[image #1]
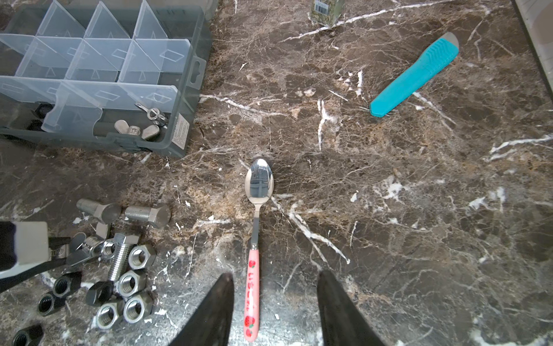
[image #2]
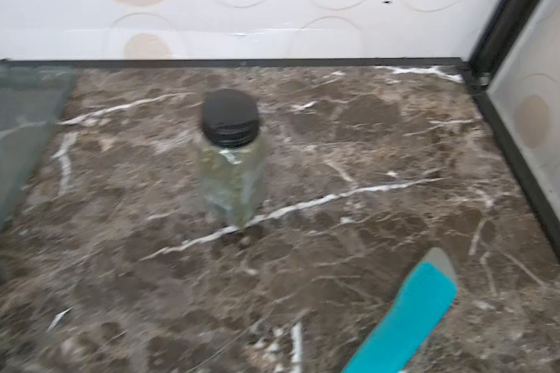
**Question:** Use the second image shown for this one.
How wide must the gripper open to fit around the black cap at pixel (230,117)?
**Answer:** The real-world width of the black cap at pixel (230,117) is close to 3.9 centimetres.

